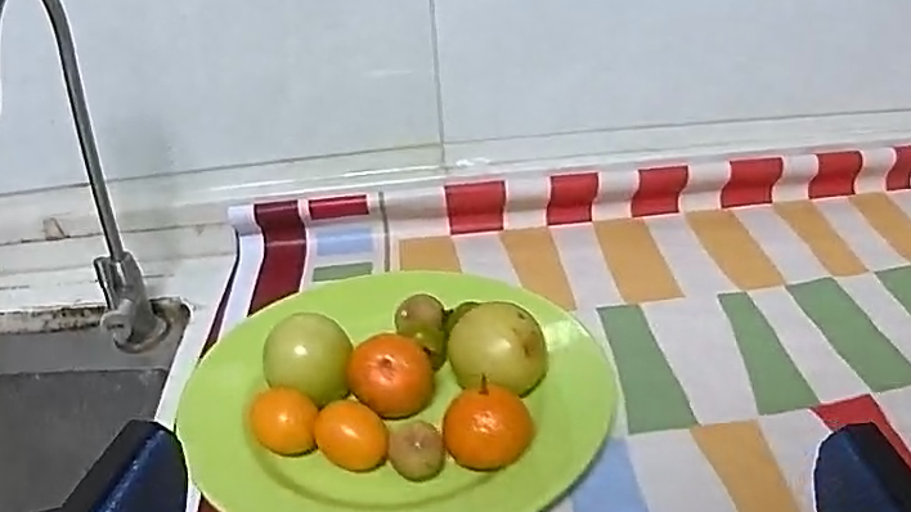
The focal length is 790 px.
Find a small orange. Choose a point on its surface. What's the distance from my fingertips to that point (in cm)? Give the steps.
Where the fingertips would meet: at (500, 413), depth ~ 13.1 cm
Small orange: at (349, 426), depth ~ 34.2 cm
Ahead = object depth - fingertip depth = 34.2 - 13.1 = 21.1 cm
Right of the fingertips ~ -6.8 cm
Down from the fingertips ~ 6.4 cm
Total distance = sqrt(ahead**2 + right**2 + down**2) = sqrt(21.1**2 + (-6.8)**2 + 6.4**2) = 23.1 cm
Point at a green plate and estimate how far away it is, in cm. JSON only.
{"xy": [313, 508], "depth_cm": 31.7}
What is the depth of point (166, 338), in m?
0.478
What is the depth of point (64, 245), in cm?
53.2
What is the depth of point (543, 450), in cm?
34.8
